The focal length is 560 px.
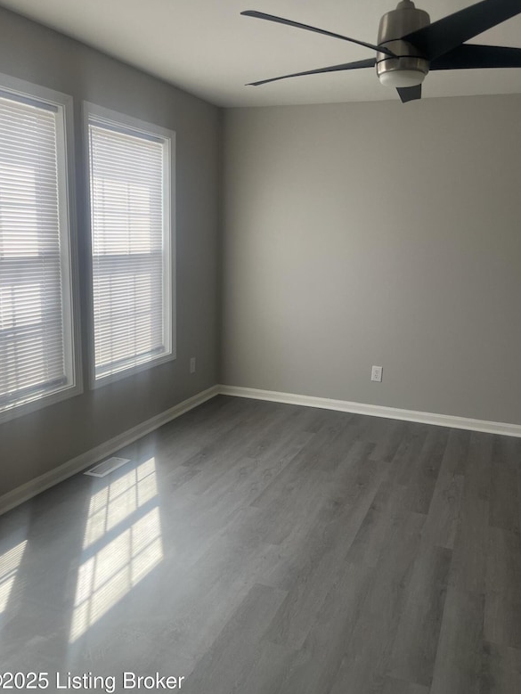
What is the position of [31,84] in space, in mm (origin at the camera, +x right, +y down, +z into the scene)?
(-1159, -1331, 2833)

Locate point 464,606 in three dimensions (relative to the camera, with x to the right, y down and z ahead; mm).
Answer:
(822, 1043, 2270)

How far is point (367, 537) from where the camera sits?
9.02 ft

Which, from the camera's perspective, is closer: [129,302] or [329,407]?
[129,302]

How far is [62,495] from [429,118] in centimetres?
357

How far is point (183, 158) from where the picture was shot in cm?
426

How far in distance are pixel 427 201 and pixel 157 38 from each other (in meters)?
2.26

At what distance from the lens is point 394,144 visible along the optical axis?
13.9 feet

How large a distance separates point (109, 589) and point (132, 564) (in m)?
0.19

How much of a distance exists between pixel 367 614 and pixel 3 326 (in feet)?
7.12

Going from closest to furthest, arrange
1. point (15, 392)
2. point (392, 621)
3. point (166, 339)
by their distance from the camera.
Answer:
point (392, 621) < point (15, 392) < point (166, 339)

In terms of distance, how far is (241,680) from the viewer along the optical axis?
1866 mm

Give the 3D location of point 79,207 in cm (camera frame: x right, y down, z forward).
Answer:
(-105, -81, 325)

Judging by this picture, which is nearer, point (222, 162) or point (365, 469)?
point (365, 469)

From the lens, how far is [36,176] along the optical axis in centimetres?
296

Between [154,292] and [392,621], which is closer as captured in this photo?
[392,621]

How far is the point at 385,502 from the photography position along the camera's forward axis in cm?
311

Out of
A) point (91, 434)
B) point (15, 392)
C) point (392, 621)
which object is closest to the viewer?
point (392, 621)

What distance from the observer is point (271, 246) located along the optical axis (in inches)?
188

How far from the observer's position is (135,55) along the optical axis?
3324 mm

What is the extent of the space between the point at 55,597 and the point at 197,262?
291 centimetres

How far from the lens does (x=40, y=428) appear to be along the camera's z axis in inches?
124

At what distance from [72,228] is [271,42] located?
1499mm
